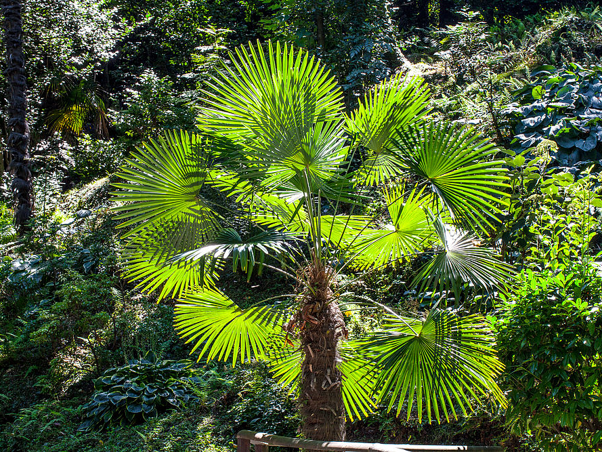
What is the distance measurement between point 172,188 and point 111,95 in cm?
1051

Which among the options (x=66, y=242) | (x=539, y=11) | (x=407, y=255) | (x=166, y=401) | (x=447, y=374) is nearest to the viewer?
(x=447, y=374)

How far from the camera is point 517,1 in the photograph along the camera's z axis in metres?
11.8

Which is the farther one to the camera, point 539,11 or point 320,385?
point 539,11

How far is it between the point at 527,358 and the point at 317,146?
6.36 ft

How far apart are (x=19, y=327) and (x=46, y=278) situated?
1.07 m

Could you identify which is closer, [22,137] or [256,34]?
[22,137]

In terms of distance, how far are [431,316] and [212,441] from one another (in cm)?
282

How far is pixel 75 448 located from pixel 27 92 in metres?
8.50

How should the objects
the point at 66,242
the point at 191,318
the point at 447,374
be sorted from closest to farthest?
the point at 447,374 < the point at 191,318 < the point at 66,242

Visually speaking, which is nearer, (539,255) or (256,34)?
(539,255)

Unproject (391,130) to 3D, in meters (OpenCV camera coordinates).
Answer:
(0.68, -0.72, 3.48)

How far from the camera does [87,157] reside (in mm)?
10128

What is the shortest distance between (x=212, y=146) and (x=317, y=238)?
1.00m

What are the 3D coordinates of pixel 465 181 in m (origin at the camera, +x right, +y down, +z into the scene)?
(1.05, -0.28, 2.93)

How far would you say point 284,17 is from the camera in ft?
31.0

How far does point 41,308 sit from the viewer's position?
6.78 meters

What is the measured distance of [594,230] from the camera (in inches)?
169

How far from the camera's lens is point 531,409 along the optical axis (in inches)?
109

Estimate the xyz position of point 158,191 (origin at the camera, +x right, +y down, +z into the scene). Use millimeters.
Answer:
(-925, -224, 3002)

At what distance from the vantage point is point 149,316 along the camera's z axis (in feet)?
21.3

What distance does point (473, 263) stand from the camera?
3177mm

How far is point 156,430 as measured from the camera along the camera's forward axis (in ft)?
16.0
